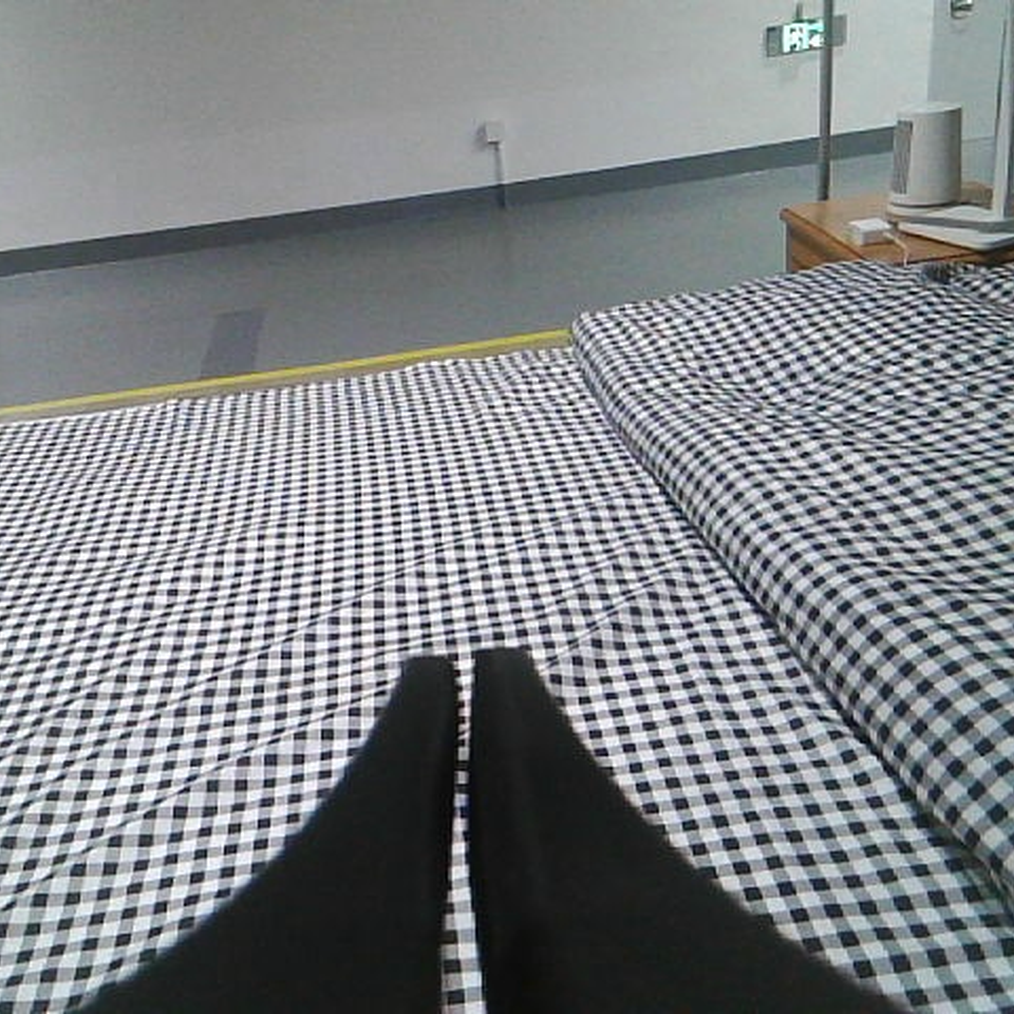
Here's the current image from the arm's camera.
Distance of the white cylinder located at (926, 148) from the lens? Measure in m. No need to be exact.
1.9

What is the true length of the white cylinder located at (926, 148), not its size in pixels? Measure in m. No need to be exact.
0.2

